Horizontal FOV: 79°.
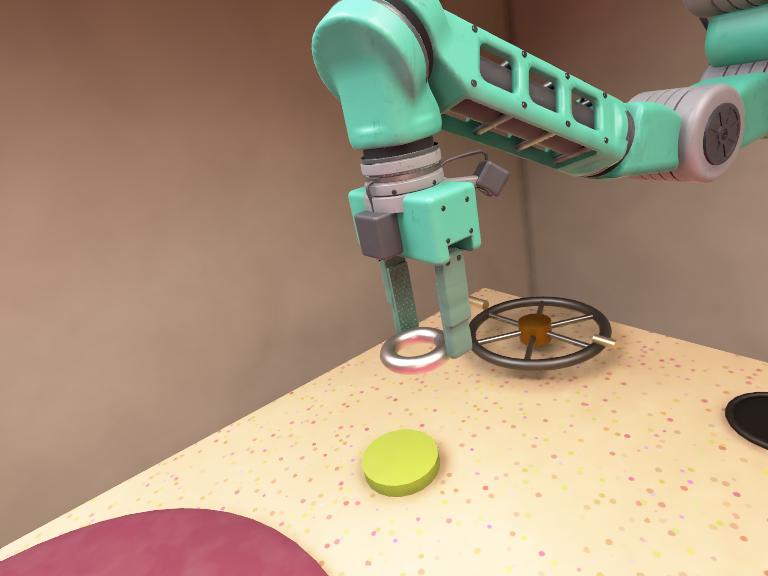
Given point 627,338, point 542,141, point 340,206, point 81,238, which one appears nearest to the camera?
point 542,141

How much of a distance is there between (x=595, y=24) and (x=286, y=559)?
2.043 meters

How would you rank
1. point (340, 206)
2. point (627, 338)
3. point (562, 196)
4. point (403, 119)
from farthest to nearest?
point (562, 196), point (340, 206), point (627, 338), point (403, 119)

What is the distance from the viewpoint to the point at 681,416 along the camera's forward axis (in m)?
0.714

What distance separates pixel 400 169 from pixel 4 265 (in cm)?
133.8

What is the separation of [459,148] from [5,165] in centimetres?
159.0

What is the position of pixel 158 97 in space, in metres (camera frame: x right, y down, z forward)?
(-0.652, -0.550, 1.354)

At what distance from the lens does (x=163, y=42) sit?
133.4 cm

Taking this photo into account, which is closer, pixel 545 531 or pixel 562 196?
pixel 545 531

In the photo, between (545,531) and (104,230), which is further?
(104,230)

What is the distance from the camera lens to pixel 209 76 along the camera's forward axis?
4.661 feet

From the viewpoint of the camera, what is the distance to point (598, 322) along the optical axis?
3.025 ft

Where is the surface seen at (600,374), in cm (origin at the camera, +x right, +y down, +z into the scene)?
(39.0, 15.6, 84.4)

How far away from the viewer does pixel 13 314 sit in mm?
1258

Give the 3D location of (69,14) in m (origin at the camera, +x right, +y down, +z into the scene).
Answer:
(-0.806, -0.701, 1.201)

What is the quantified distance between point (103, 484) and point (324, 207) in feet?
3.812

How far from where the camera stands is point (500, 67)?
376 millimetres

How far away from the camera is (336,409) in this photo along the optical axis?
90.4 centimetres

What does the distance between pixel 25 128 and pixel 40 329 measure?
53.4 centimetres

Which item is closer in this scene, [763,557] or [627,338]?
[763,557]

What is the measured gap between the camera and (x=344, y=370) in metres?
1.031

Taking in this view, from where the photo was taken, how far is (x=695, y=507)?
574 millimetres

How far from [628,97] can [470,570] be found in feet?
6.053
